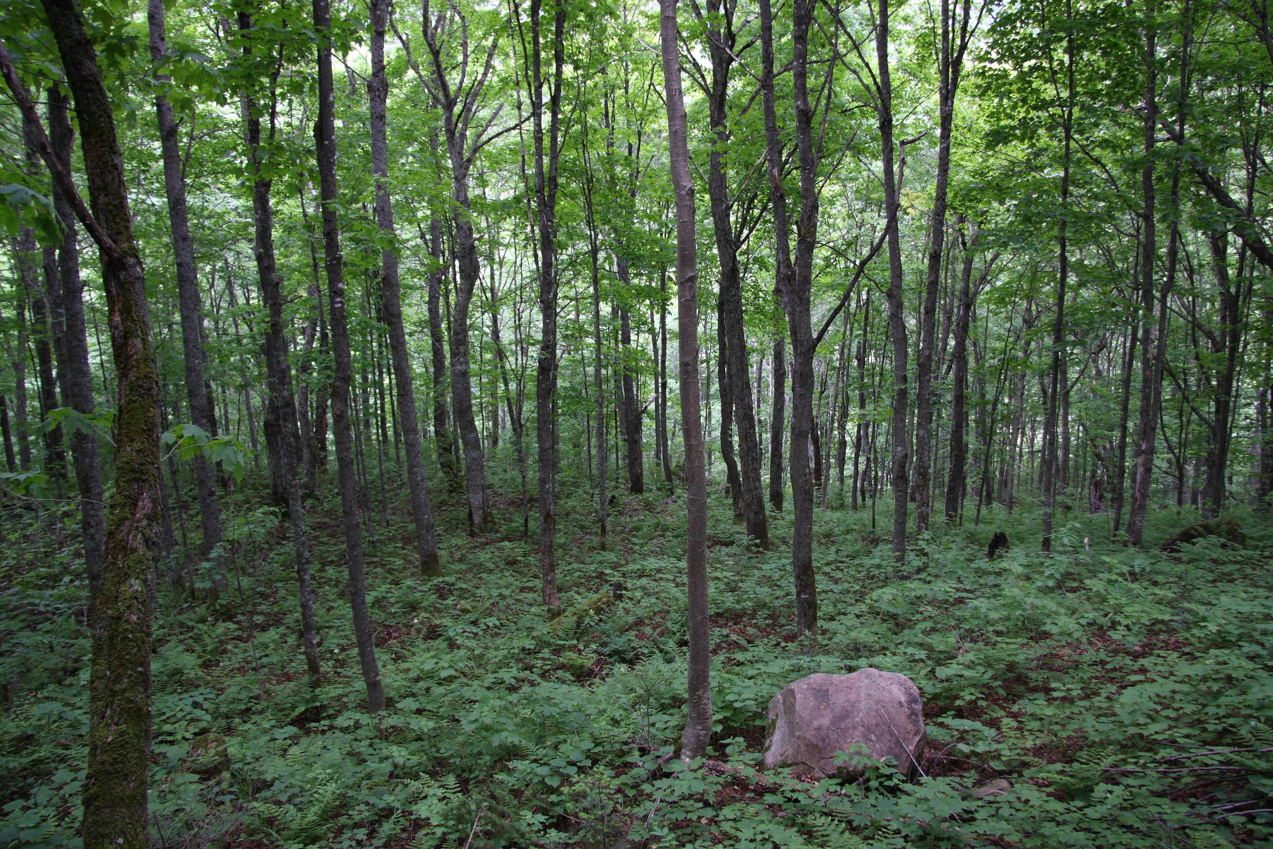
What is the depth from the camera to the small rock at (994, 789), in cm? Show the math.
Edges: (972, 791), (1011, 784)
Actual span across the view ~ 26.5 cm
Span in the image = sqrt((1011 - 972)**2 + (791 - 784)**2) = 40 px
Focal length ~ 560 px
Depth = focal length * actual span / span in the image = 560 * 26.5 / 40 = 371.0 cm
